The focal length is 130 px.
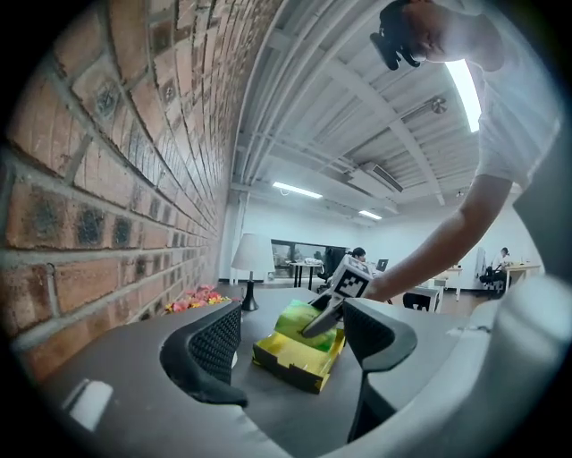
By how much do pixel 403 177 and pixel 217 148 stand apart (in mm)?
3683

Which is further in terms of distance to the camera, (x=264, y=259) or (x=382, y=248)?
(x=382, y=248)

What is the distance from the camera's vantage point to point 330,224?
14.572ft

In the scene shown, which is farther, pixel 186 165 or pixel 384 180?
pixel 384 180

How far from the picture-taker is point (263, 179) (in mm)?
3443

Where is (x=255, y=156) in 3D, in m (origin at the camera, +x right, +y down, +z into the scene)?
(-0.534, -1.213, 2.009)

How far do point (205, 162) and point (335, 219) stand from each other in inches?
176.99

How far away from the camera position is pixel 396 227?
369.5 centimetres

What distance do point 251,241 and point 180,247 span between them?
289 millimetres

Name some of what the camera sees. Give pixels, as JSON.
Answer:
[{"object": "yellow box", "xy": [299, 353]}]

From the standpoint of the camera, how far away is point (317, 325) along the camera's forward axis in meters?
0.245

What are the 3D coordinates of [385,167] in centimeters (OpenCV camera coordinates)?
(207.0, -132.6, 233.9)

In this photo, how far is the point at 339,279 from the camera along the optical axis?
9.25 inches

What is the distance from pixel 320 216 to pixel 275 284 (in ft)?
8.378

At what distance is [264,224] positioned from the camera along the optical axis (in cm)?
375.2

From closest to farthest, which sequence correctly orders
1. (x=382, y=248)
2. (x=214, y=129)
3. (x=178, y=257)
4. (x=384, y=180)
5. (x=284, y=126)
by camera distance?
1. (x=178, y=257)
2. (x=214, y=129)
3. (x=284, y=126)
4. (x=384, y=180)
5. (x=382, y=248)

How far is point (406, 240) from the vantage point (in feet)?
11.003

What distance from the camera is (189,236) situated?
0.498 meters
